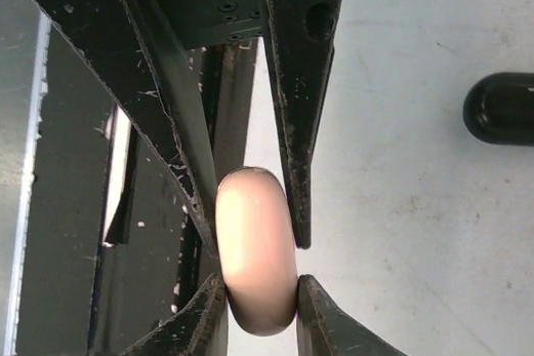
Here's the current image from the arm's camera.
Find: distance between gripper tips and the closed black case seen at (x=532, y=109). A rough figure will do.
18 cm
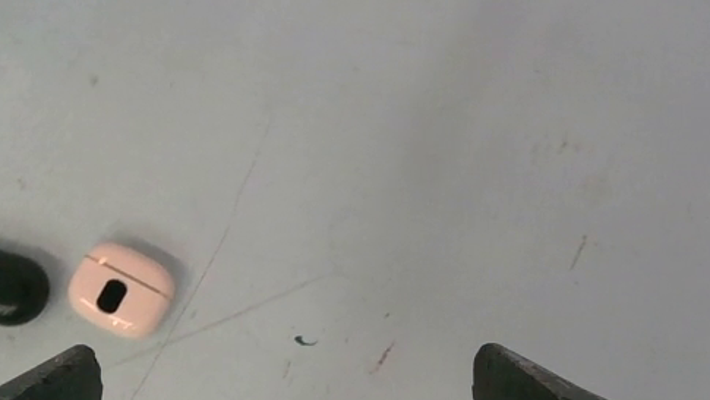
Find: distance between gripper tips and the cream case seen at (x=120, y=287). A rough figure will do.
21 cm
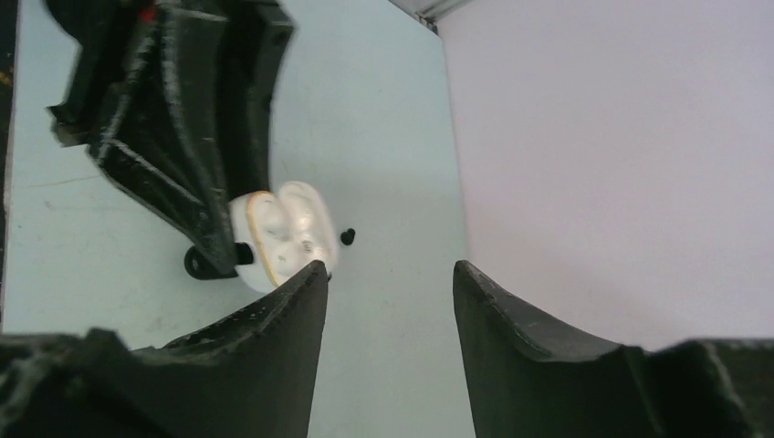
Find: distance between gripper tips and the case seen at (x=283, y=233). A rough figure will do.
7 cm
